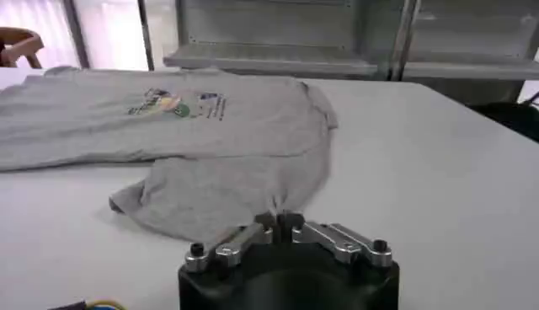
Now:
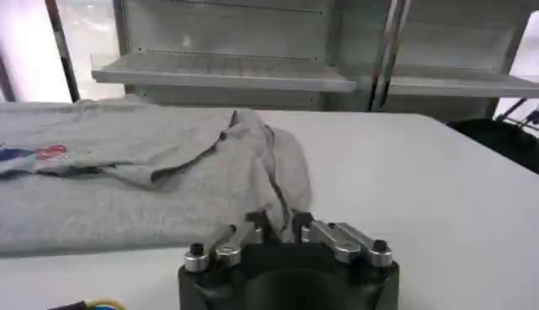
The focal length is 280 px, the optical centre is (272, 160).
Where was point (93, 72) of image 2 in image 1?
[164, 58]
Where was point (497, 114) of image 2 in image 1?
[522, 98]
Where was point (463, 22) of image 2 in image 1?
[486, 10]
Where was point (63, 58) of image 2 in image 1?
[147, 48]
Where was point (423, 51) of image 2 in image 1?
[445, 39]
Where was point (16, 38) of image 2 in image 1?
[96, 35]
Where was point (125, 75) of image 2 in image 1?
[187, 60]
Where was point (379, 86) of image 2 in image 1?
[395, 69]
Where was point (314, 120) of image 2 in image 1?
[334, 82]
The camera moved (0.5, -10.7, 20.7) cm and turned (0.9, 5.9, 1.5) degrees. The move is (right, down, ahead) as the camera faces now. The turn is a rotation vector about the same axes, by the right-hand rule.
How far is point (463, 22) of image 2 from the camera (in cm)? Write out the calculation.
Same point in image 1: (486, 10)
Lens distortion: small
With the camera's turn undone = (486, 10) rotated by (-0.9, -5.9, -1.5) degrees = (439, 21)
Parallax in x = 439 - 463 = -24 px
Pixels from centre = 439 - 272 = 167 px
Depth = (focal length * move right - pixels from centre * move ahead) / parallax = (280 * 0.5 - 167 * 20.7) / (-24) = (140 - 3456.9) / (-24) = -3316.9 / (-24) = 138.2 cm
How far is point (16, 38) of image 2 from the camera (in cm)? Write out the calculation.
Same point in image 1: (96, 35)
Lens distortion: small
With the camera's turn undone = (96, 35) rotated by (-0.9, -5.9, -1.5) degrees = (51, 36)
Parallax in x = 51 - 16 = 35 px
Pixels from centre = 51 - 272 = -221 px
Depth = (focal length * move right - pixels from centre * move ahead) / parallax = (280 * 0.5 - (-221) * 20.7) / 35 = (140 - (-4574.7)) / 35 = 4714.7 / 35 = 134.7 cm
